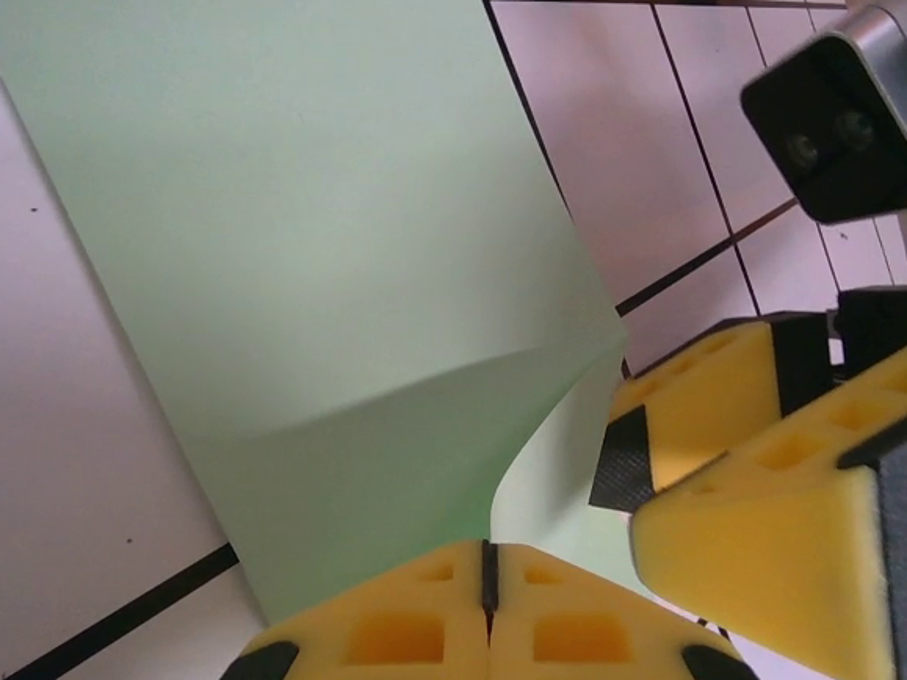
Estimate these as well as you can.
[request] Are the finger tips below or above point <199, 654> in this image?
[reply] Above
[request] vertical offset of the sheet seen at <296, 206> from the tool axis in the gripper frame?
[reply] Up 0.043m
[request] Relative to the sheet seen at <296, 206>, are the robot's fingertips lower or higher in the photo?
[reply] Lower
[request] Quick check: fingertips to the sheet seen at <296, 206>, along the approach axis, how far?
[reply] About 0.056m
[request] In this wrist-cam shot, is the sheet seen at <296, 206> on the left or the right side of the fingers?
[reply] Left
